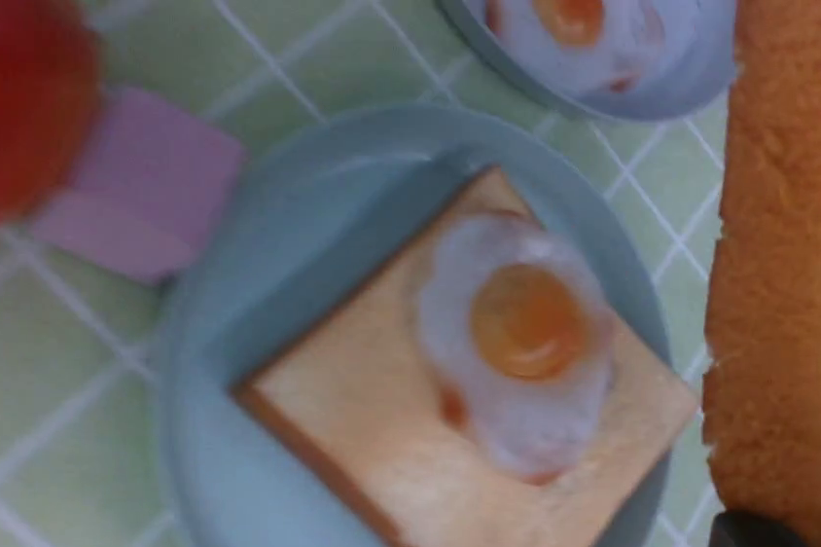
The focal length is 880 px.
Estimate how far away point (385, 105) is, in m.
0.28
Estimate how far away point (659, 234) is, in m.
0.37
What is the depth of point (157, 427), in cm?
22.3
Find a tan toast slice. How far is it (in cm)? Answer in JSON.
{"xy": [490, 536], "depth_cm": 26.3}
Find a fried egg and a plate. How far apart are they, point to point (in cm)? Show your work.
Fried egg: pixel (513, 312), depth ≈ 27.7 cm
Plate: pixel (343, 191), depth ≈ 28.5 cm
Difference across the image ≈ 6.7 cm
Depth difference = 28.5 - 27.7 = 0.8 cm
Distance = sqrt(difference across the image^2 + depth difference^2) = sqrt(6.7^2 + 0.8^2) = 6.7 cm
